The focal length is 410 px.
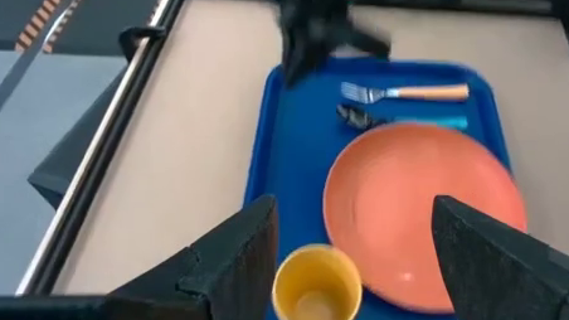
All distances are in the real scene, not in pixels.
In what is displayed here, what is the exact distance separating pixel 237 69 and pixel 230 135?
0.155 metres

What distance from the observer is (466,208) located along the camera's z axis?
3.66 inches

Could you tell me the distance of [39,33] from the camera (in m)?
2.281

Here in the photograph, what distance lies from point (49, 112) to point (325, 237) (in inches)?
71.97

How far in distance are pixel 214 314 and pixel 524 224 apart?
56.1 centimetres

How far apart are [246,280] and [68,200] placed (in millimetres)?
602

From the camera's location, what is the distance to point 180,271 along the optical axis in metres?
0.068

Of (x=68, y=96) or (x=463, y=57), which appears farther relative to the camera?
(x=68, y=96)

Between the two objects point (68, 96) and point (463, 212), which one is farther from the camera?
point (68, 96)

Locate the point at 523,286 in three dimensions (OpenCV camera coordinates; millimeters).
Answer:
(39, 21, 64)

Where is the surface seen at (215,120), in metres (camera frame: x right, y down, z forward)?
(-0.112, -0.066, 0.686)

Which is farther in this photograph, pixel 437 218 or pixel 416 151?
pixel 416 151

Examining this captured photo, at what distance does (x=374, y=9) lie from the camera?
2.785 ft

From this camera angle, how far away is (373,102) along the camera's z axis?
0.694 metres

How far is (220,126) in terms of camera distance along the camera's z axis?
678mm

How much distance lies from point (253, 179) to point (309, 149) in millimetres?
105

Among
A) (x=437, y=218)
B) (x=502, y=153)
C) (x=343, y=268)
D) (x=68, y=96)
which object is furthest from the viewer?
(x=68, y=96)

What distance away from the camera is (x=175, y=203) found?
0.601 meters

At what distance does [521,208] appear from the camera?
1.730ft

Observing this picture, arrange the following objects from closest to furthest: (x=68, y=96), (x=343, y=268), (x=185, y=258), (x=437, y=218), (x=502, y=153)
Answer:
(x=185, y=258) < (x=437, y=218) < (x=343, y=268) < (x=502, y=153) < (x=68, y=96)

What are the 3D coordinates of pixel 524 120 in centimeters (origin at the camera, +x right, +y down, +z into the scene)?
(40.5, -6.7, 65.4)

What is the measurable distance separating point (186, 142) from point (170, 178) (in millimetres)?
67

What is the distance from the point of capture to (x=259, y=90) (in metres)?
0.723
